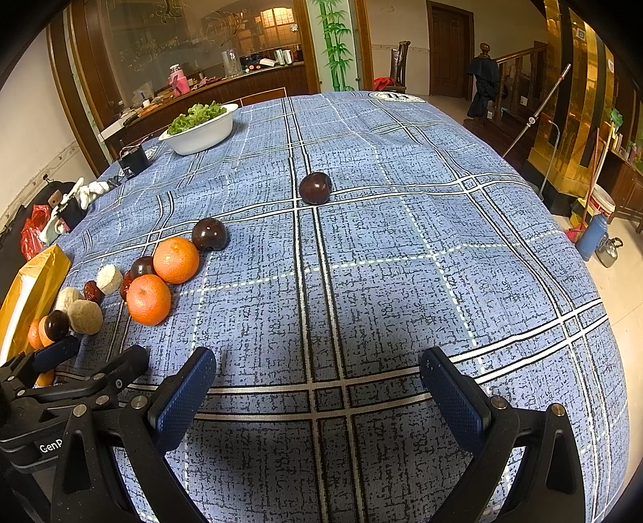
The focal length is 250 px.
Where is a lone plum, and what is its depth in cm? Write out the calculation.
Location: (316, 188)
Endpoints: (297, 188), (332, 188)
Apparent size = 332 − 297 = 35 px
Real size ≈ 2.9 cm
Distance from the camera = focal length × real size ÷ apparent size = 250 × 2.9 ÷ 35 = 20.7 cm
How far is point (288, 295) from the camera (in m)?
0.147
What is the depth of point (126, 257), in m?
0.200
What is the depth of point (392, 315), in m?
0.130
